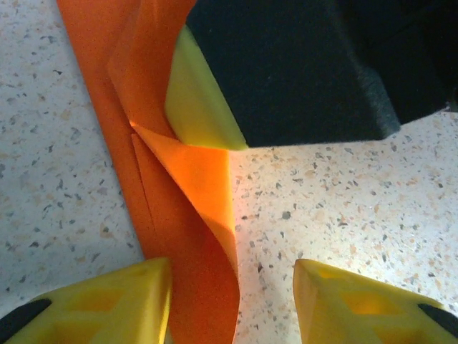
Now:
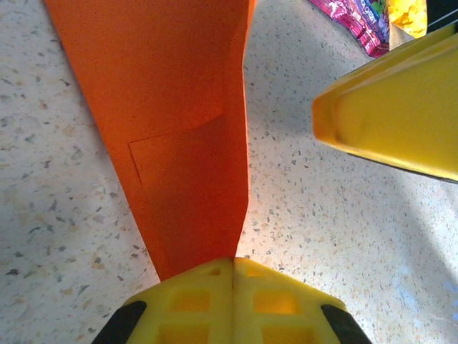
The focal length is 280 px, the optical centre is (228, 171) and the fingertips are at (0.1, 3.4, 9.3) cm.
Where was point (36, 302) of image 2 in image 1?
[56, 269]
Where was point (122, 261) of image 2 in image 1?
[130, 229]
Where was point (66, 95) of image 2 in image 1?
[61, 83]
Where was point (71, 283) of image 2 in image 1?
[83, 251]
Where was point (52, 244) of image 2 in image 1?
[63, 218]
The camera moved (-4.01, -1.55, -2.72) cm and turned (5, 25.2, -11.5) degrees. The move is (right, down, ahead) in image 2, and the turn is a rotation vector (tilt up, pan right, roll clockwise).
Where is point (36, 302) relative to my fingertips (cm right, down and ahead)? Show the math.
Same point in image 1: (56, 269)
Lens distortion: small
Corrected for the turn = (56, 269) rotated by (-5, -25.2, 11.5) degrees = (-253, 288)
Disparity in x = -253 - 36 = -289 px
Pixels from centre = -253 - 228 = -481 px
Depth = (focal length * move right - pixels from centre * move ahead) / disparity = (280 * (-4.01) - (-481) * (-2.72)) / (-289) = (-1122.8 - 1308.32) / (-289) = -2431.12 / (-289) = 8.4 cm
Right of the camera = (x - centre x) * depth / focal length = (36 - 228) * 8.4 / 280 = -5.8 cm
Down from the camera = (y - centre y) * depth / focal length = (302 - 171) * 8.4 / 280 = 3.9 cm
From the fingertips = (right, down, depth) - fingertips = (-5.8, 3.9, 8.4) - (0.1, 3.4, 9.3) = (-5.9, 0.5, -0.9) cm
If I closed now, would that point be between the fingertips? no
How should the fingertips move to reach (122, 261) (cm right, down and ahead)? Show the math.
Same point in image 1: (130, 229)
Lens distortion: small
Corrected for the turn = (130, 229) rotated by (-5, -25.2, 11.5) degrees = (-70, 236)
Disparity in x = -70 - 122 = -192 px
Pixels from centre = -70 - 228 = -298 px
Depth = (focal length * move right - pixels from centre * move ahead) / disparity = (280 * (-4.01) - (-298) * (-2.72)) / (-192) = (-1122.8 - 810.56) / (-192) = -1933.36 / (-192) = 10.1 cm
Right of the camera = (x - centre x) * depth / focal length = (122 - 228) * 10.1 / 280 = -3.8 cm
Down from the camera = (y - centre y) * depth / focal length = (261 - 171) * 10.1 / 280 = 3.2 cm
From the fingertips = (right, down, depth) - fingertips = (-3.8, 3.2, 10.1) - (0.1, 3.4, 9.3) = (-3.9, -0.2, 0.8) cm
If I closed now, would that point be between the fingertips? maybe
